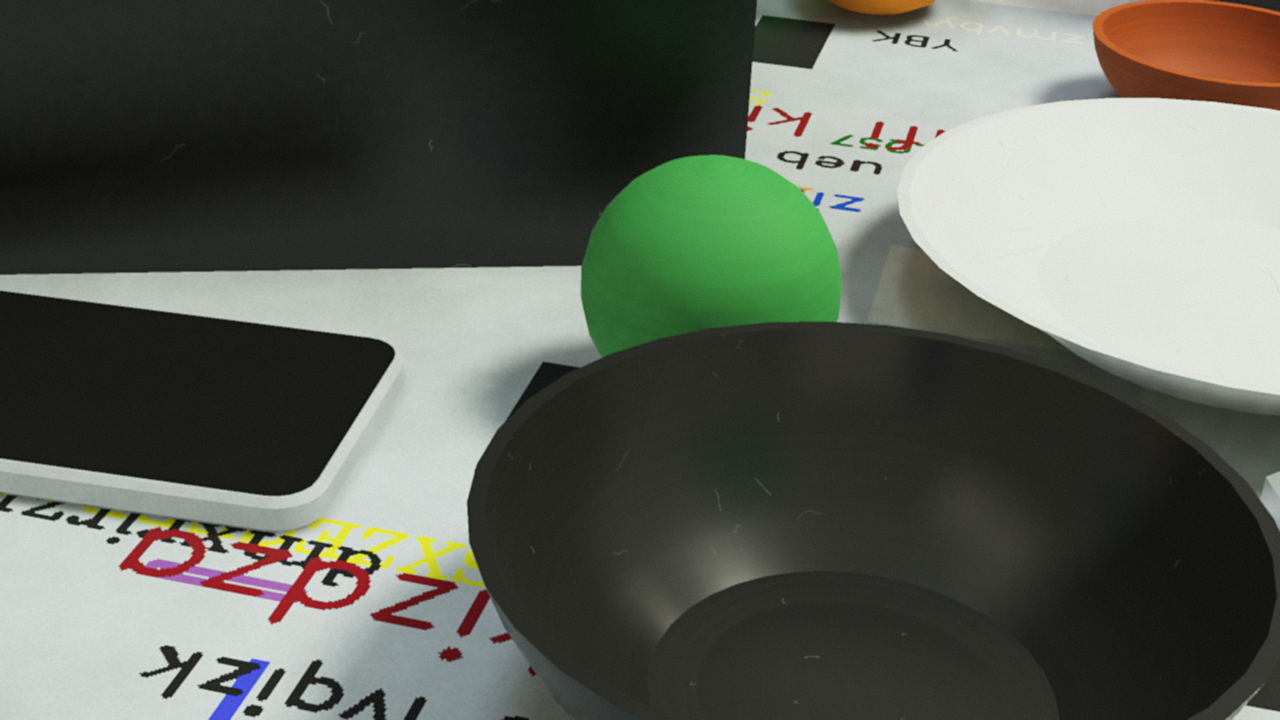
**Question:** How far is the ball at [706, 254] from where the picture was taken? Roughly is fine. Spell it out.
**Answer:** Fifteen inches

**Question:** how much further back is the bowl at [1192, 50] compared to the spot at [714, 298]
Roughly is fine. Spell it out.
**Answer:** Nine inches

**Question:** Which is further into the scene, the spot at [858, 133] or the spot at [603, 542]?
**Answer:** The spot at [858, 133]

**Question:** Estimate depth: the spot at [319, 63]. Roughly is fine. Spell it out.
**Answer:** Seventeen inches

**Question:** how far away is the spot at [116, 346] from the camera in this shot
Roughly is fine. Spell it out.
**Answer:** Sixteen inches

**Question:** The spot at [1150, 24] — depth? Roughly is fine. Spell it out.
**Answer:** Twenty-four inches

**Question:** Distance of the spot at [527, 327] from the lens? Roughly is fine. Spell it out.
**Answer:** Seventeen inches

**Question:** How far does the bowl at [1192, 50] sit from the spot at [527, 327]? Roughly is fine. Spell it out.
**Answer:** Eleven inches

